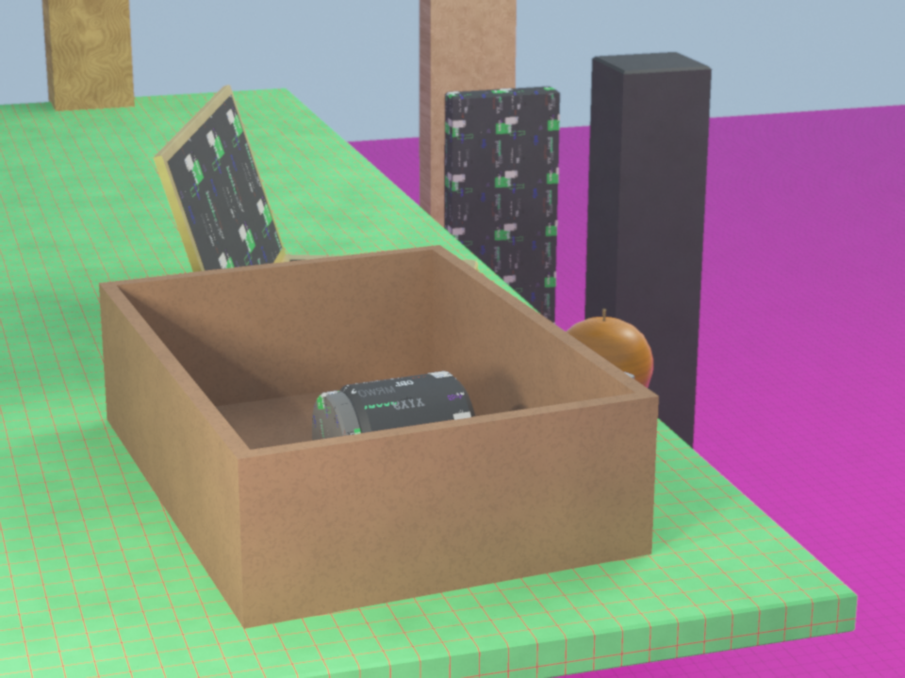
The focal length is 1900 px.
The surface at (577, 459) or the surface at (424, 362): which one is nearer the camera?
The surface at (577, 459) is nearer the lens.
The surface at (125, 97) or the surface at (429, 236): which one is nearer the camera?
The surface at (429, 236) is nearer the lens.
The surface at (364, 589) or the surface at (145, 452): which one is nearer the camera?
The surface at (364, 589) is nearer the lens.
